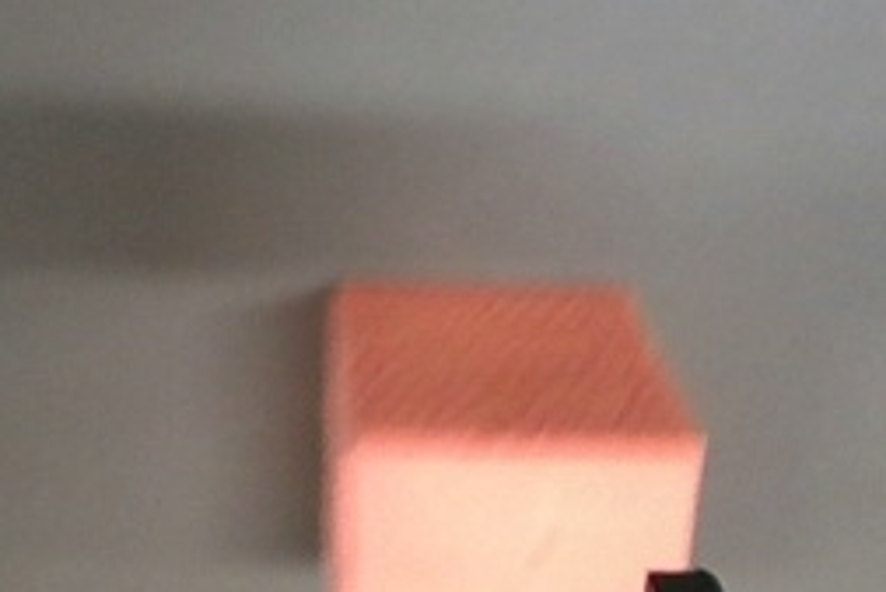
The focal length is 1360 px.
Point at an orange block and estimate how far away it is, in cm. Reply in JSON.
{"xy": [513, 478], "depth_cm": 23.2}
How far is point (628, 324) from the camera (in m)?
0.273
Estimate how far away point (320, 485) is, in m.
0.294
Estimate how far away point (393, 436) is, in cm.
23.2
